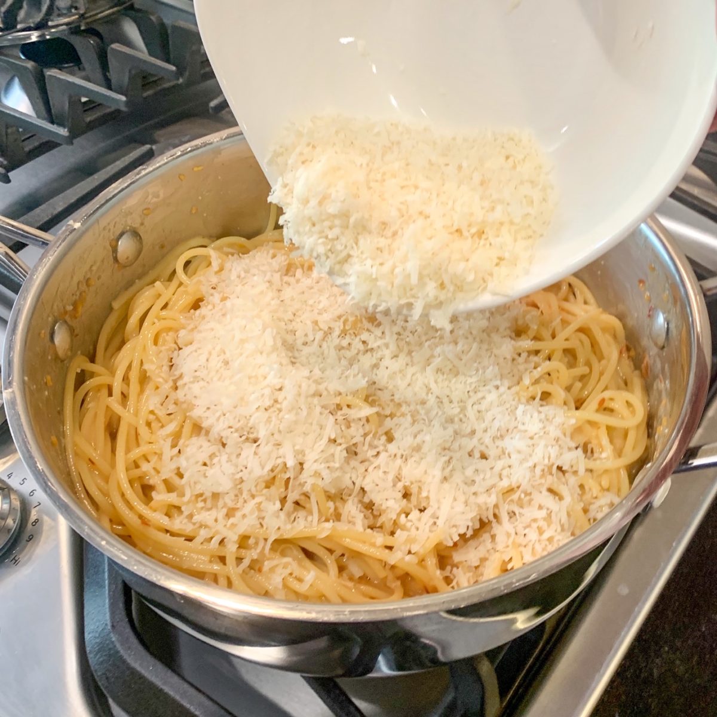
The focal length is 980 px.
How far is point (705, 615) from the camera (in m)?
0.426
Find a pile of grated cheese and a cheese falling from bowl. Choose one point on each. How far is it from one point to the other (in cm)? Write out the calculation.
Pile of grated cheese: pixel (358, 449), depth: about 41.9 cm
Cheese falling from bowl: pixel (412, 210), depth: about 38.7 cm
Difference across the image: about 9.9 cm
Depth difference = 41.9 - 38.7 = 3.2 cm
Distance = sqrt(difference across the image^2 + depth difference^2) = sqrt(9.9^2 + 3.2^2) = 10.4 cm
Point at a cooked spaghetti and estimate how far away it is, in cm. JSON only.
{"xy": [344, 427], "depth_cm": 41.9}
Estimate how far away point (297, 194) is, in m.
0.382
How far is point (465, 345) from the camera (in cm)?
43.4
